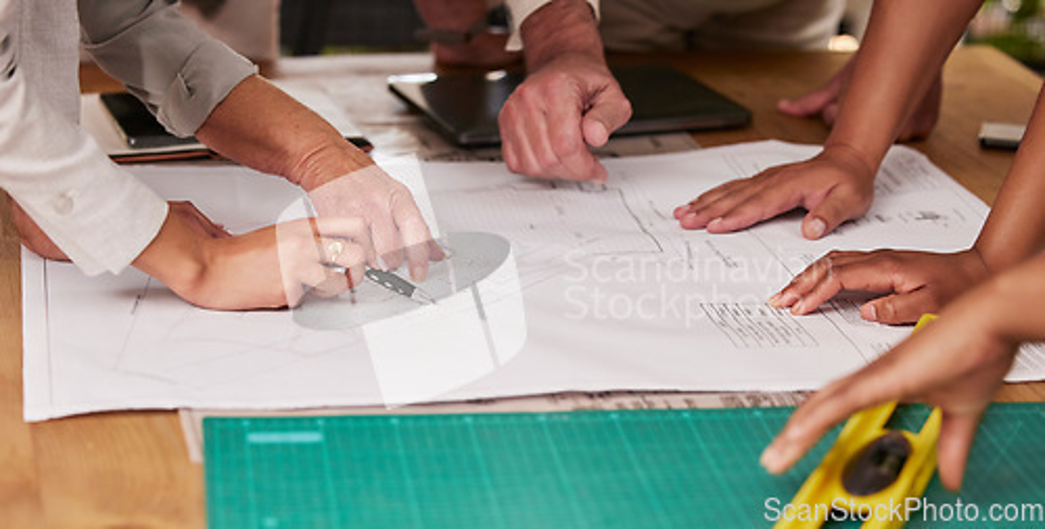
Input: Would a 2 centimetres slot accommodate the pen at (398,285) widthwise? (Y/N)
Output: Y
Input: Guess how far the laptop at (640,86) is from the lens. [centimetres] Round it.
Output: 168 centimetres
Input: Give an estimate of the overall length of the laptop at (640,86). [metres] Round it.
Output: 0.34 metres
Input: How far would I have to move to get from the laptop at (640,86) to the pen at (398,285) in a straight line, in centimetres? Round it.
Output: 55 centimetres
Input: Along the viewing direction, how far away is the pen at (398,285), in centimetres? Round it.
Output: 121 centimetres
